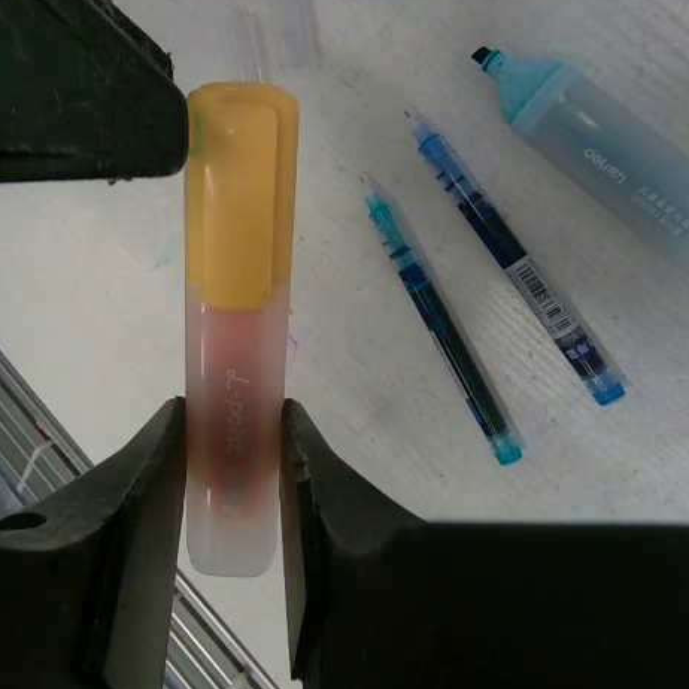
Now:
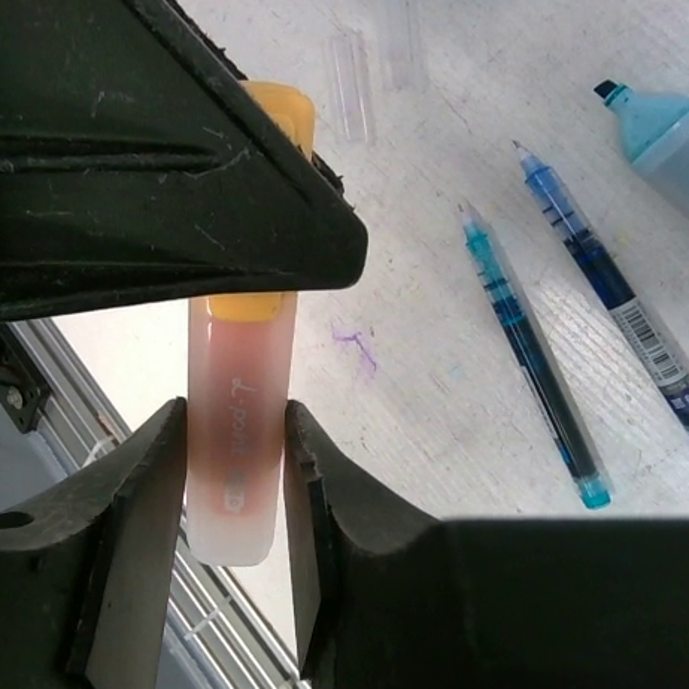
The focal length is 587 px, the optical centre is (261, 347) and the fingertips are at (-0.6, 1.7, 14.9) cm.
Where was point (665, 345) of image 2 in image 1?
[557, 299]
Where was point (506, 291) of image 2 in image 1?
[410, 258]
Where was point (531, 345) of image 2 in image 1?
[437, 309]
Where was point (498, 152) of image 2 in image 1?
[392, 124]
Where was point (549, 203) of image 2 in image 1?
[441, 169]
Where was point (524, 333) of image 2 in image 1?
[429, 298]
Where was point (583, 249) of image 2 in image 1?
[476, 212]
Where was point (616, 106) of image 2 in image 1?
[492, 71]
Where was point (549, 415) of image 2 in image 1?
[459, 377]
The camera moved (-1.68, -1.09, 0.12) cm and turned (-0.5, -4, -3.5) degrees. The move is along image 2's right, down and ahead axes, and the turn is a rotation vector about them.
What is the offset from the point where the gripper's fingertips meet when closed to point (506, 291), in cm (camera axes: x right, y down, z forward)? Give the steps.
In image 1: (410, 258)
Lens distortion: small
With the camera's turn undone = (410, 258) rotated by (0.5, 4, 3.5) degrees = (460, 262)
Parallax in x = 460 − 506 = -46 px
Pixels from centre = 460 − 261 = 199 px
Depth = (focal length × move right − pixels from centre × move ahead) / parallax = (587 × (-1.68) − 199 × 0.12) / (-46) = (-986.16 − 23.88) / (-46) = -1010.04 / (-46) = 22.0 cm
Right of the camera = (x − centre x) × depth / focal length = (506 − 261) × 22.0 / 587 = 9.2 cm
Down from the camera = (y − centre y) × depth / focal length = (291 − 347) × 22.0 / 587 = -2.1 cm
Offset = (right, down, depth) − fingertips = (9.2, -2.1, 22.0) − (-0.6, 1.7, 14.9) = (9.8, -3.8, 7.1) cm
Between the fingers? no
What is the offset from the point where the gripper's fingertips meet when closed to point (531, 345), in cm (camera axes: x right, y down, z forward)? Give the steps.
In image 1: (437, 309)
Lens distortion: small
With the camera's turn undone = (437, 309) rotated by (0.5, 4, 3.5) degrees = (485, 315)
Parallax in x = 485 − 531 = -46 px
Pixels from centre = 485 − 261 = 224 px
Depth = (focal length × move right − pixels from centre × move ahead) / parallax = (587 × (-1.68) − 224 × 0.12) / (-46) = (-986.16 − 26.88) / (-46) = -1013.04 / (-46) = 22.0 cm
Right of the camera = (x − centre x) × depth / focal length = (531 − 261) × 22.0 / 587 = 10.1 cm
Down from the camera = (y − centre y) × depth / focal length = (345 − 347) × 22.0 / 587 = -0.1 cm
Offset = (right, down, depth) − fingertips = (10.1, -0.1, 22.0) − (-0.6, 1.7, 14.9) = (10.7, -1.8, 7.1) cm
Between the fingers? no
